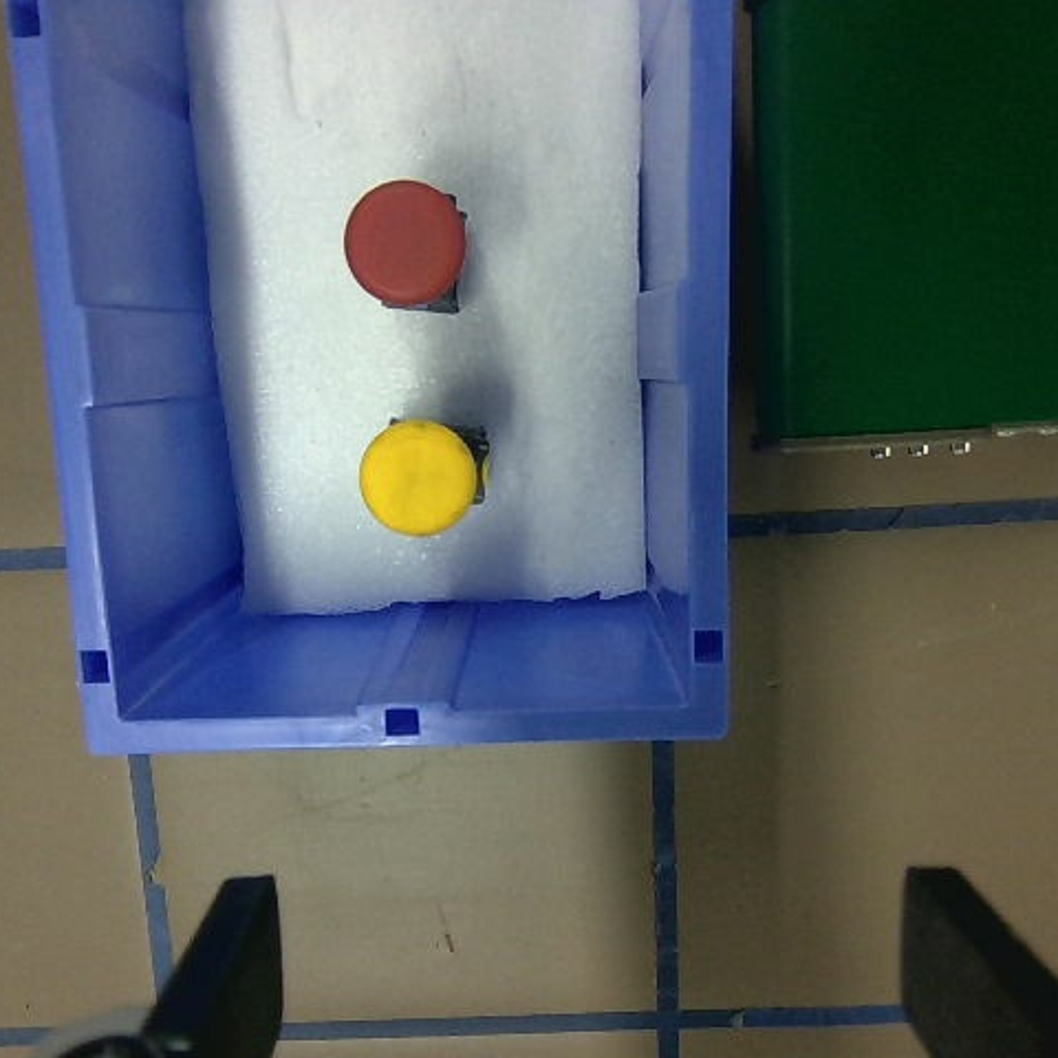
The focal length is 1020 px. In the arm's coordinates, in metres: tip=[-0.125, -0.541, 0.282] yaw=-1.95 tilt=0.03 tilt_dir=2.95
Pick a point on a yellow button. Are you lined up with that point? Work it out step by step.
Yellow button: at (419, 479)
Where the gripper would land: (536, 586)
Error right in the picture ≈ -0.039 m
Error up in the picture ≈ 0.050 m
Picture right, in the arm's axes = (cos(yaw), sin(yaw)) = (cos(-1.95), sin(-1.95)) = (-0.370, -0.929)
Picture up, in the arm's axes = (-sin(yaw), cos(yaw)) = (0.929, -0.370)
Move = error right · picture right + error up · picture up = -0.039 · (-0.370, -0.929) + 0.050 · (0.929, -0.370) = (0.061, 0.018) m
Target = tip + move = (-0.125, -0.541) + (0.061, 0.018) = (-0.064, -0.523) m
Length of the move = √(0.061² + 0.018²) = 0.064 m
Lined up (within 0.02 m)? 0.064 ≥ 0.02, so no
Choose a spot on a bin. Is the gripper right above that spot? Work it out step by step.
Bin: at (126, 444)
Where the gripper would land: (536, 586)
Error right in the picture ≈ -0.136 m
Error up in the picture ≈ 0.064 m
Picture right, in the arm's axes = (cos(yaw), sin(yaw)) = (cos(-1.95), sin(-1.95)) = (-0.370, -0.929)
Picture up, in the arm's axes = (-sin(yaw), cos(yaw)) = (0.929, -0.370)
Move = error right · picture right + error up · picture up = -0.136 · (-0.370, -0.929) + 0.064 · (0.929, -0.370) = (0.110, 0.103) m
Target = tip + move = (-0.125, -0.541) + (0.110, 0.103) = (-0.015, -0.438) m
Length of the move = √(0.110² + 0.103²) = 0.151 m
Lined up (within 0.02 m)? 0.151 ≥ 0.02, so no
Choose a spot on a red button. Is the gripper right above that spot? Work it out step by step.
Red button: at (404, 243)
Where the gripper would land: (536, 586)
Error right in the picture ≈ -0.041 m
Error up in the picture ≈ 0.125 m
Picture right, in the arm's axes = (cos(yaw), sin(yaw)) = (cos(-1.95), sin(-1.95)) = (-0.370, -0.929)
Picture up, in the arm's axes = (-sin(yaw), cos(yaw)) = (0.929, -0.370)
Move = error right · picture right + error up · picture up = -0.041 · (-0.370, -0.929) + 0.125 · (0.929, -0.370) = (0.131, -0.008) m
Target = tip + move = (-0.125, -0.541) + (0.131, -0.008) = (0.006, -0.549) m
Length of the move = √(0.131² + (-0.008)²) = 0.131 m
Lined up (within 0.02 m)? 0.131 ≥ 0.02, so no
